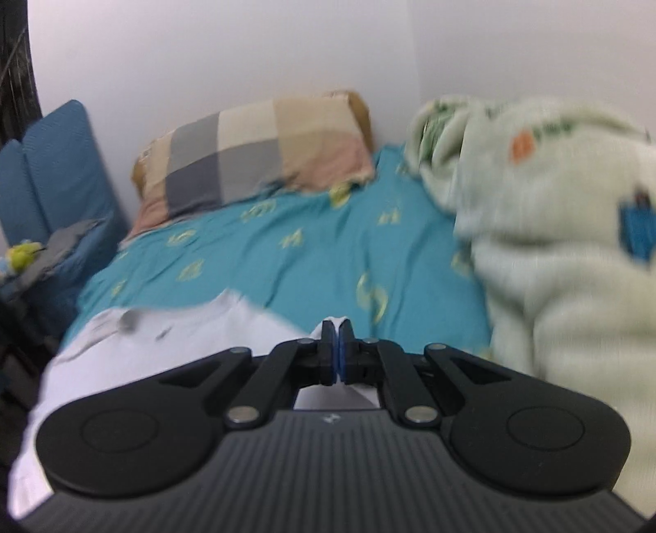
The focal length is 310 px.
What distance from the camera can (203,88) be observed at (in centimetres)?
91.7

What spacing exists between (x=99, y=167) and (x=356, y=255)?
44.70 inches

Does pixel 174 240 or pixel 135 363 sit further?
pixel 174 240

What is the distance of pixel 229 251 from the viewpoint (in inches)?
21.56

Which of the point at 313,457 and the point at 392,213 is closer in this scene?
the point at 313,457

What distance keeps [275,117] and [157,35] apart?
2.054 ft

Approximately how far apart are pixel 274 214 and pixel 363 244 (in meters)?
0.219

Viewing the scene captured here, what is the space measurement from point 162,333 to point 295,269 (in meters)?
0.235

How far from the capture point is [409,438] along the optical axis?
4.9 cm

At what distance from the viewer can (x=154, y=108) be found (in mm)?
904

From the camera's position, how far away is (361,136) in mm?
854

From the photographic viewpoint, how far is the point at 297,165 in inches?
30.19

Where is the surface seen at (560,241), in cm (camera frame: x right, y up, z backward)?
(18.4, 1.0, -19.7)

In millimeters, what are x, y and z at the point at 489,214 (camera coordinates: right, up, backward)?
(171, 44, -301)

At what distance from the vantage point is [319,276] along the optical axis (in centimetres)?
46.3

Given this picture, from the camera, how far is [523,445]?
0.041m

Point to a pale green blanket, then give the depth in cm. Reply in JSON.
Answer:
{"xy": [554, 245], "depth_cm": 20.2}

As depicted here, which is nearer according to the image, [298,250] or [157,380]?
[157,380]
